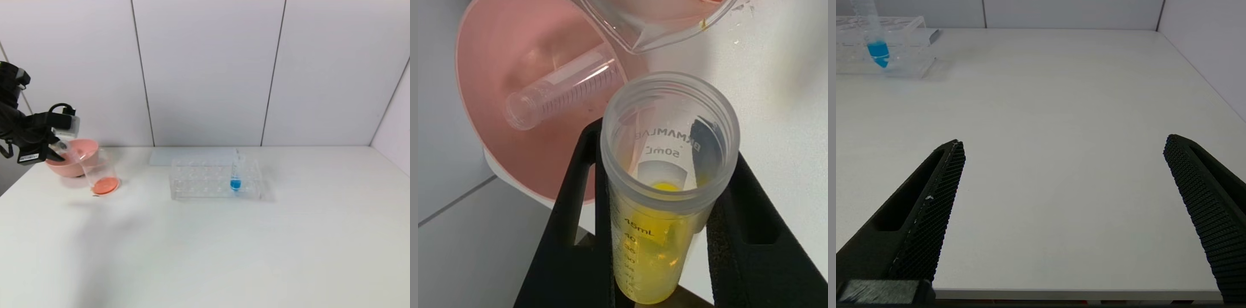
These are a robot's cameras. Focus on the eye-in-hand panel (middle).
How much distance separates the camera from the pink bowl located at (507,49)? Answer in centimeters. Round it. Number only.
28
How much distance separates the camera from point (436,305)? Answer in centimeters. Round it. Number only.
47
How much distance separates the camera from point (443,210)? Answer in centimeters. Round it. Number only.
41
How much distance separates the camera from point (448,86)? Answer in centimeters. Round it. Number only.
34
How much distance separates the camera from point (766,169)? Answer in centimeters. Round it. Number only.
26
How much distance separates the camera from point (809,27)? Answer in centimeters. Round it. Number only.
21
